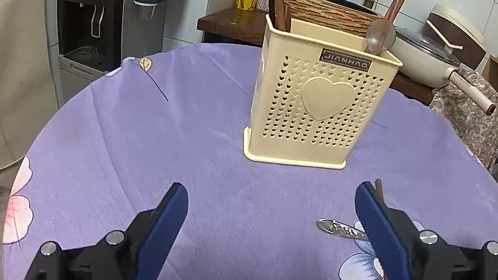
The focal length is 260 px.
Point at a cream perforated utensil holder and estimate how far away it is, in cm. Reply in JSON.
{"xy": [320, 89], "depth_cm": 24.8}
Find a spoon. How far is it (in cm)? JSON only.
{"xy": [380, 34], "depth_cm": 26.9}
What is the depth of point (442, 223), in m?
0.26
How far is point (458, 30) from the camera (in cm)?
75.8
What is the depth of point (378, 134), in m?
0.41
